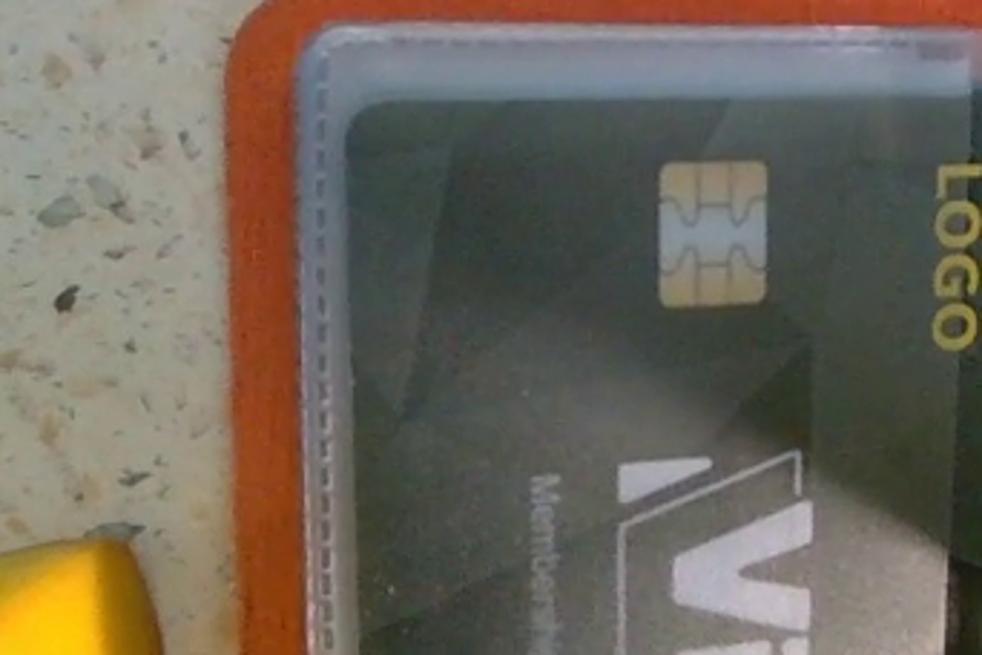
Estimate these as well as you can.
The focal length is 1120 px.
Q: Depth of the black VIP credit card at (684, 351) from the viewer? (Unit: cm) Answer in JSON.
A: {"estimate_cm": 9}
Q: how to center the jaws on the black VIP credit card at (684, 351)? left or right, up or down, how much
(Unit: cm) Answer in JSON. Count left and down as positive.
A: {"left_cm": -1, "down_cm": -2}
